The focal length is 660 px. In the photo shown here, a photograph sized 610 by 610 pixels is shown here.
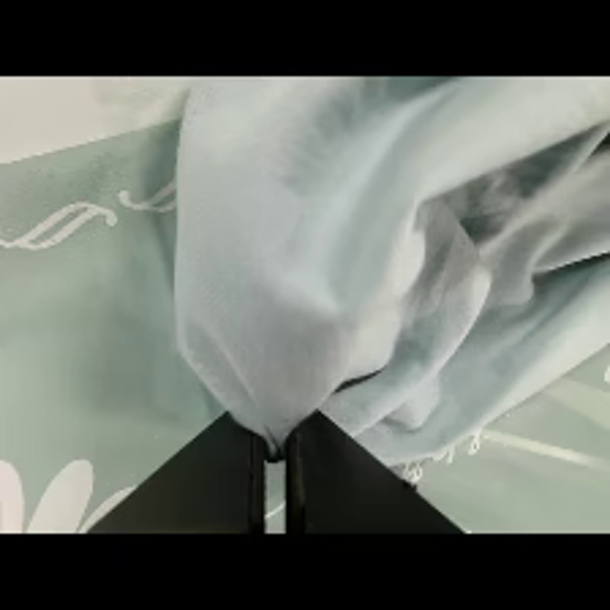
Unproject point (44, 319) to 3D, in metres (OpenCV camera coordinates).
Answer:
(-0.063, 0.001, 0.173)

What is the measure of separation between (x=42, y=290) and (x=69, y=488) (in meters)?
0.06

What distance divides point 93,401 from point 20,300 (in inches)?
1.36

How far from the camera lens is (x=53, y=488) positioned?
0.18 meters

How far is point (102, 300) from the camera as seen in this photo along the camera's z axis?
178 millimetres

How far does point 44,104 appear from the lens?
163mm

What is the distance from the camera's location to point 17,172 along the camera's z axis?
0.537ft

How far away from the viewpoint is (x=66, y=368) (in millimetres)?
179

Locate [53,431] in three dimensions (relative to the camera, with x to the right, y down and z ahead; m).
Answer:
(-0.064, 0.032, 0.181)

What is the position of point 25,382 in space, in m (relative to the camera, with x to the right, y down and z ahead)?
(-0.069, 0.018, 0.175)

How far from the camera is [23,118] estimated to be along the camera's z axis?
162 mm

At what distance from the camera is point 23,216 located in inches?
6.54

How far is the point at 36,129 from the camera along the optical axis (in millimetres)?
164

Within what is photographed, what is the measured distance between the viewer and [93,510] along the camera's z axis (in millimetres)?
192
